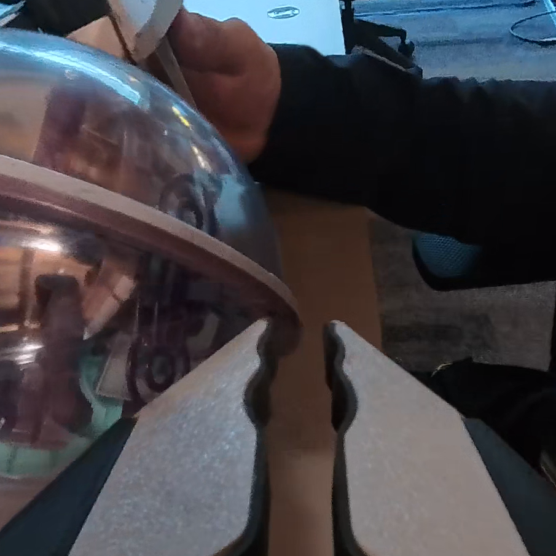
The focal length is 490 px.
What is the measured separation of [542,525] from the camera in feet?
0.22

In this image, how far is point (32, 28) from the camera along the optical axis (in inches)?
10.16

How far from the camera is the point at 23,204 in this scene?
111mm

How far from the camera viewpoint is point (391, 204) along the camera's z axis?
345 millimetres

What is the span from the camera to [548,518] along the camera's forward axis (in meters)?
0.07

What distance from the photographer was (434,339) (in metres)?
1.21

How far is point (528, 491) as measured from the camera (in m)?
0.07

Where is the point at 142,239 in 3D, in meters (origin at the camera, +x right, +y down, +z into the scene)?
(-0.029, -0.006, 0.114)

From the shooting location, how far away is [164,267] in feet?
0.41

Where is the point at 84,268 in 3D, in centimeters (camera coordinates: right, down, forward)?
(-4.4, 0.0, 11.9)

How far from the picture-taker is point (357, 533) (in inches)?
2.60
